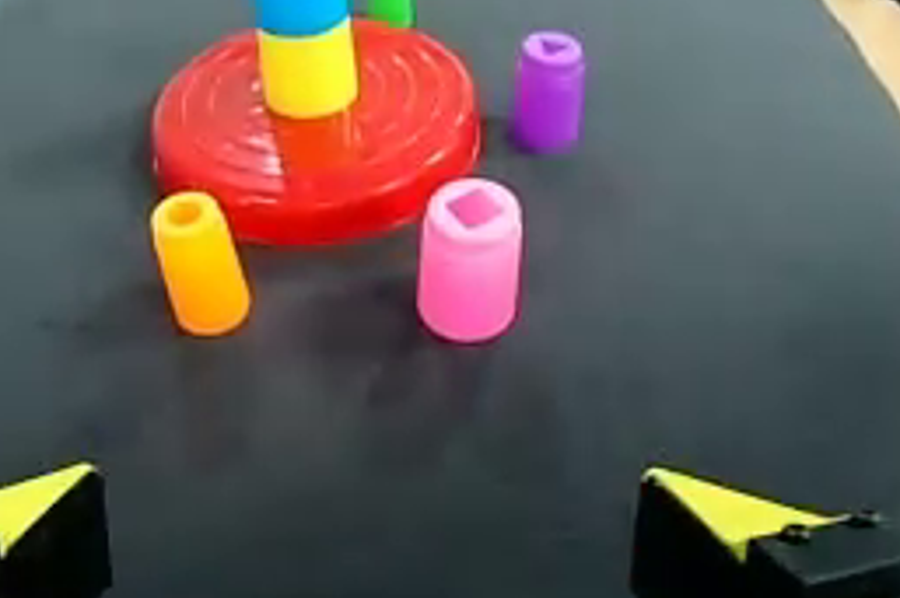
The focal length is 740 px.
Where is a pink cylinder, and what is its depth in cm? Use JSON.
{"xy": [467, 239], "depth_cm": 25.8}
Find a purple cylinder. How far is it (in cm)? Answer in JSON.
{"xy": [548, 99], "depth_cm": 35.4}
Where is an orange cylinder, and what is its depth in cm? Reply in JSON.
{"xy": [204, 281], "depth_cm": 27.9}
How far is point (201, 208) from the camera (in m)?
0.278
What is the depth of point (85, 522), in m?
0.098
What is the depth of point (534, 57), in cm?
34.6
